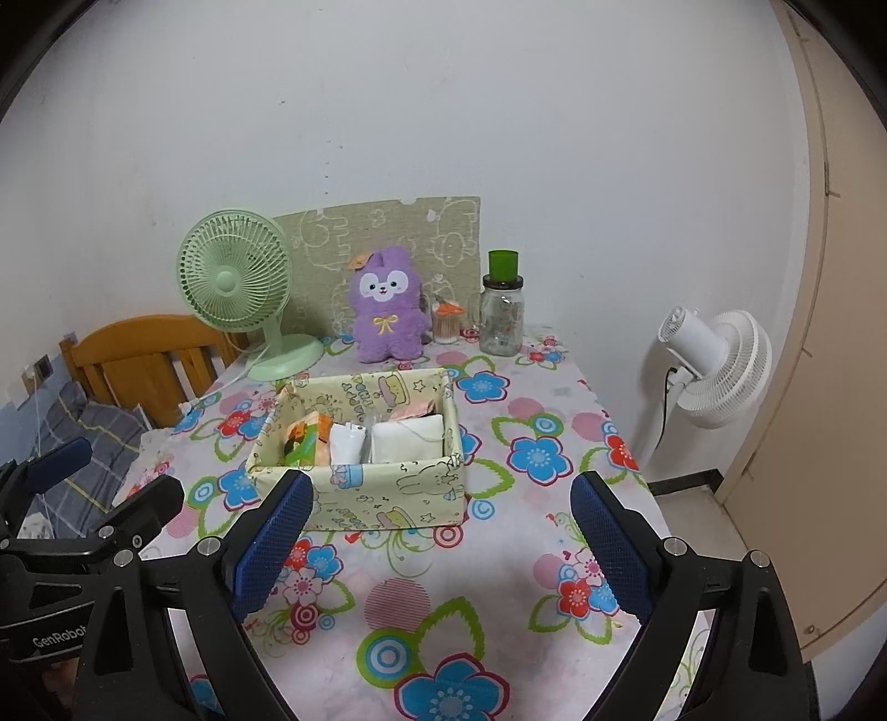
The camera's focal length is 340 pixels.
From the camera's spot, on which side of the orange-and-green pack should I tell someone to look for the white floor fan, right or left?
A. left
B. right
=> B.
For the quickest grab of the orange-and-green pack, should the gripper parked at the left or right edge of the picture be used?
A. right
B. left
=> B.
Cropping in from just one edge, from which edge, bottom or top, would the purple plush survive longer than the orange-and-green pack?
A. top
B. bottom
=> B.
If I want to set a napkin beside the purple plush on the side facing the white floor fan, which side of the purple plush is that in the image, right or left?
A. right
B. left
=> A.
